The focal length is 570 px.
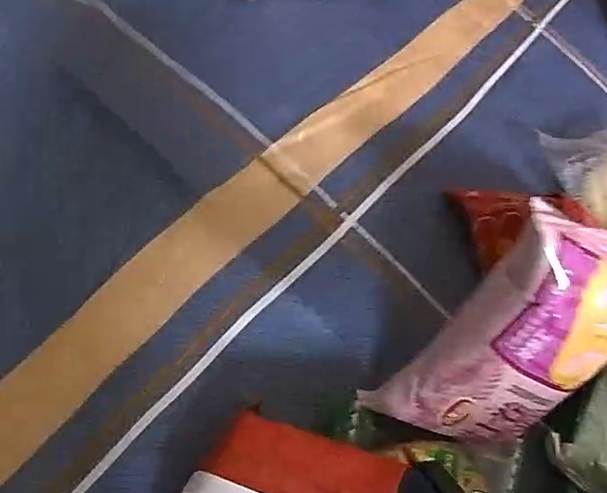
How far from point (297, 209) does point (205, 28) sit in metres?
0.107

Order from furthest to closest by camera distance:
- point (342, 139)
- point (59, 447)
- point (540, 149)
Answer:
1. point (540, 149)
2. point (342, 139)
3. point (59, 447)

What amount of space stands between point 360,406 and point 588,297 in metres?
0.091

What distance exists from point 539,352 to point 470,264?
9.2cm

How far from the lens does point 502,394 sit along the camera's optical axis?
16.3 cm

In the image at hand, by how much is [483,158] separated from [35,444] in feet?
0.762

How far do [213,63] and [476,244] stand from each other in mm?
142

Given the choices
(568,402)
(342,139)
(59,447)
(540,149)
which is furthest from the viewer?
(540,149)

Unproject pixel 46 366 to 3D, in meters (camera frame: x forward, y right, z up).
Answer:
(0.178, -0.088, -0.041)

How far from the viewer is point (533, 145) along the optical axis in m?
0.284

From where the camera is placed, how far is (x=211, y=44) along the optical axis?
0.259 metres

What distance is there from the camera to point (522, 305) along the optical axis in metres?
0.149

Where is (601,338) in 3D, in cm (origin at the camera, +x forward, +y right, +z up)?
(14.7, 8.8, -2.3)

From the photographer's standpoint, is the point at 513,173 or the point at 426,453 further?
the point at 513,173

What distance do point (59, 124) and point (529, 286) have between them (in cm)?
18.9

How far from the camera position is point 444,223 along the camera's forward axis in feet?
0.806

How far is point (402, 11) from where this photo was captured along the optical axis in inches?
12.00

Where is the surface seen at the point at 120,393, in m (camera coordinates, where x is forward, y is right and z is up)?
(0.181, -0.061, -0.050)

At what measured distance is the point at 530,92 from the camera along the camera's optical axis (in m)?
0.303

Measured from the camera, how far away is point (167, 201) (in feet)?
0.711

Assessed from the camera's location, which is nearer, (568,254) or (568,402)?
(568,254)

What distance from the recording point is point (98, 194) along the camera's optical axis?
8.31 inches

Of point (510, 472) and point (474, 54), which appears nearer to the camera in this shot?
point (510, 472)
